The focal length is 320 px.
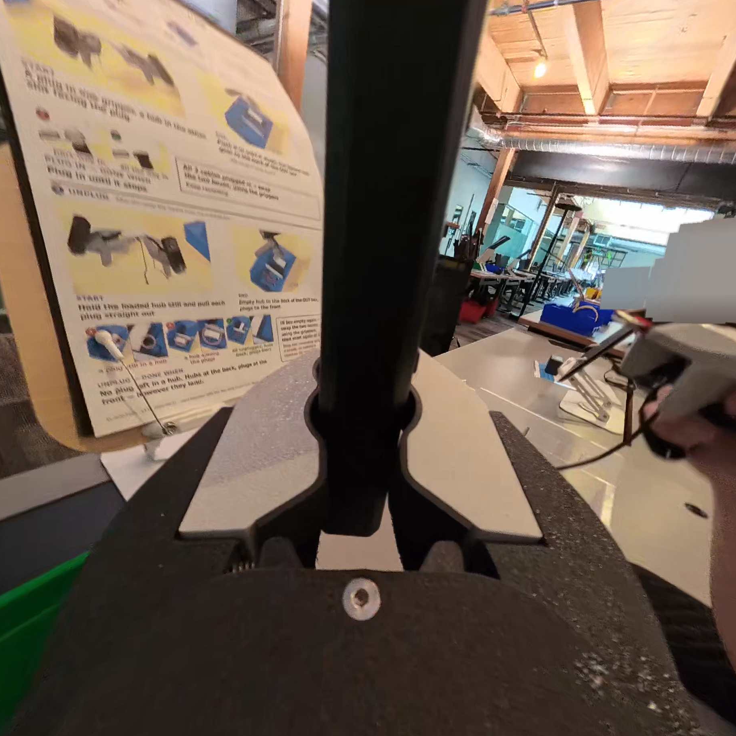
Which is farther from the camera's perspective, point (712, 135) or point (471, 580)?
point (712, 135)

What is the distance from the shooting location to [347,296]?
0.068 meters

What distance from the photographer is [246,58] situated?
401 millimetres

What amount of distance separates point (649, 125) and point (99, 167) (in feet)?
21.523

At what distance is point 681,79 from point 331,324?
665.6 centimetres

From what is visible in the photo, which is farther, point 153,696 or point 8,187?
point 8,187

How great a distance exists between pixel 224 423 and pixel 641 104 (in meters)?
6.821

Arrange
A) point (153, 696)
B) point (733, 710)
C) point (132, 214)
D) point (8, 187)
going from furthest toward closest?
point (733, 710), point (132, 214), point (8, 187), point (153, 696)

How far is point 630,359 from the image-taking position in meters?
0.234

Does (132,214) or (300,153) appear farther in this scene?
(300,153)

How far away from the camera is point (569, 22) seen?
120.74 inches

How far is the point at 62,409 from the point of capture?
0.241m

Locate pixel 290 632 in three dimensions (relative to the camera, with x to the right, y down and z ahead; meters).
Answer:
(-0.011, 0.037, 0.045)

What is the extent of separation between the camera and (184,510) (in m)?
0.065

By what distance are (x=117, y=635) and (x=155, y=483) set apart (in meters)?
0.028

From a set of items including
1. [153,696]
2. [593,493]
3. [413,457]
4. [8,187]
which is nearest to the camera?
[153,696]

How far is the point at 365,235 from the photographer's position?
6.1 cm

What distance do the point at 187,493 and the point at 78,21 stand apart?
392mm

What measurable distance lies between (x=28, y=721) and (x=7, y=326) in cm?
295.9

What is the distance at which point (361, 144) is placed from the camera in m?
0.054

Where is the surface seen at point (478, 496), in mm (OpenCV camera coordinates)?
(24, 27, 69)

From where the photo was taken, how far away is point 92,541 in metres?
0.318

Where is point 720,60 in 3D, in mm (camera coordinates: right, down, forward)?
(3346, -2908, 3132)
